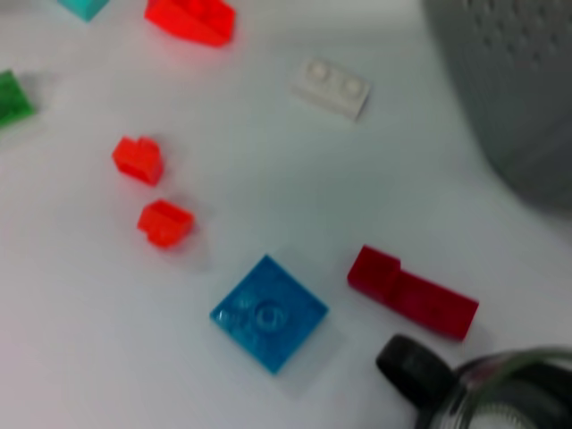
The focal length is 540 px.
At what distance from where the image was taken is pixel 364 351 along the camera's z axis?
0.210 m

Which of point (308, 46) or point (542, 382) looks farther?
point (308, 46)

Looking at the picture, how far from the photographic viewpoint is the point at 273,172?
226 mm

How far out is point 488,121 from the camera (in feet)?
0.728

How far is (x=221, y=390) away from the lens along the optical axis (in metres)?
0.200

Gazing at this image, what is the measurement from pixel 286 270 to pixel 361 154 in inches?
2.40

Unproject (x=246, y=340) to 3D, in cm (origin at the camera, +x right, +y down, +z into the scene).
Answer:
(-1.7, 4.6, 20.0)

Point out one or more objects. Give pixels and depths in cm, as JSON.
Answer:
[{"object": "white block", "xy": [330, 87], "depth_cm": 23.1}]

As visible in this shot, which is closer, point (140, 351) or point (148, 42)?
point (140, 351)

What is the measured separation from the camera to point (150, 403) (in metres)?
0.196

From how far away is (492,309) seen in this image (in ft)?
0.721

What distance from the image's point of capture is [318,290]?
0.214 m

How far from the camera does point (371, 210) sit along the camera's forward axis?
0.226m

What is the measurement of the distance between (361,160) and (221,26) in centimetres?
8.3

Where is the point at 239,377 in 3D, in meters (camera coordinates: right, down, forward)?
(-0.019, 0.060, 0.202)

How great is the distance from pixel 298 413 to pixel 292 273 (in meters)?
0.052

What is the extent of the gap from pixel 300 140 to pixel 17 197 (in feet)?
0.376
